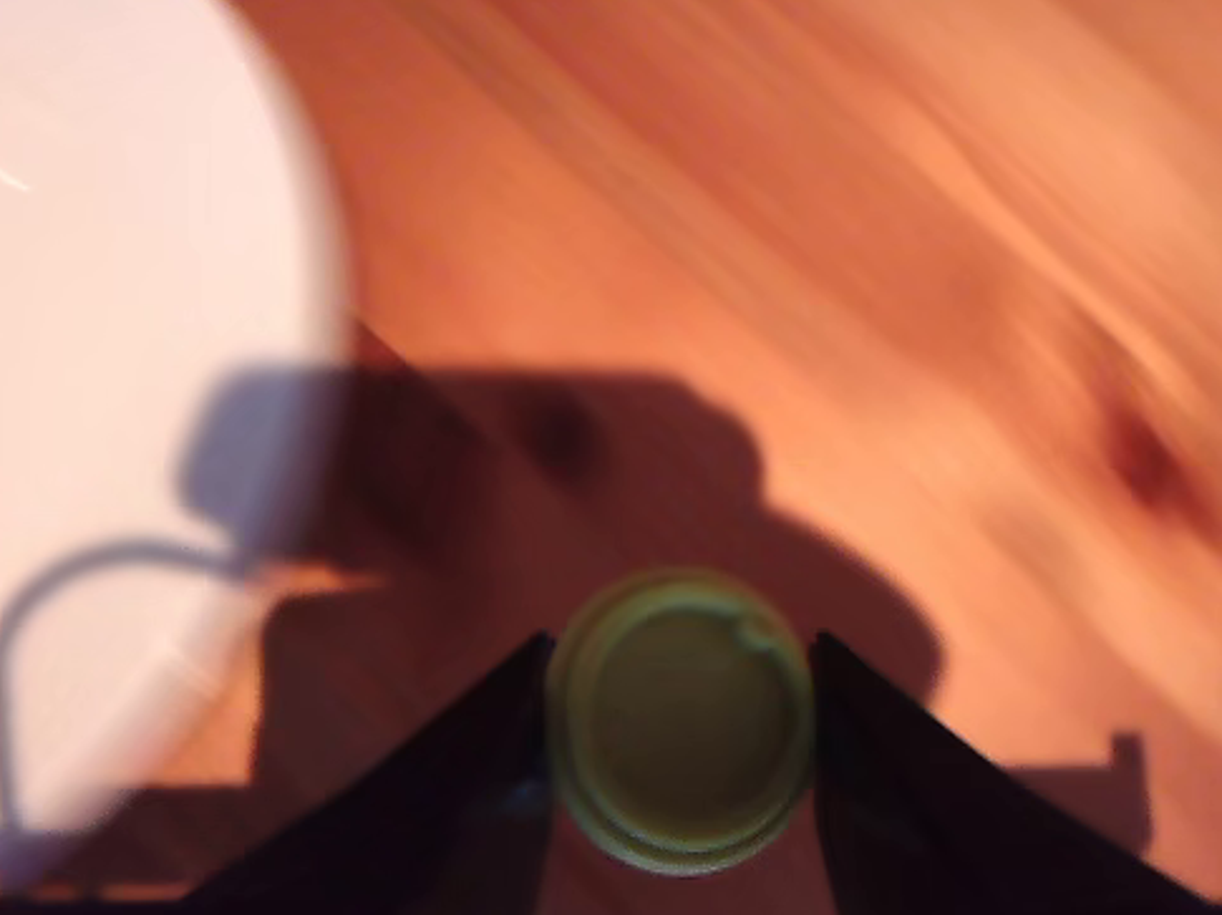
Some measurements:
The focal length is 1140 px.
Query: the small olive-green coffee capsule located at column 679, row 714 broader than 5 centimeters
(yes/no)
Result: No
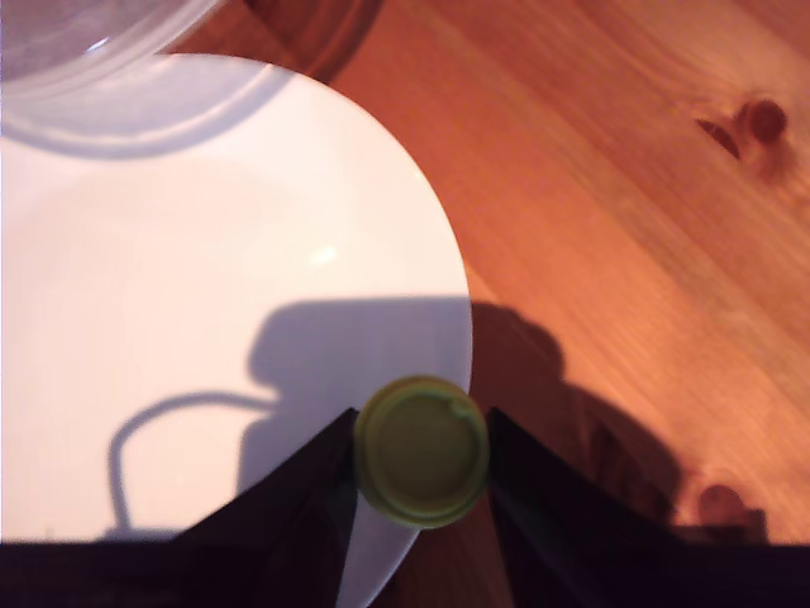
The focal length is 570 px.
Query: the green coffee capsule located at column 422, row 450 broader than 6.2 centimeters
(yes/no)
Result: No
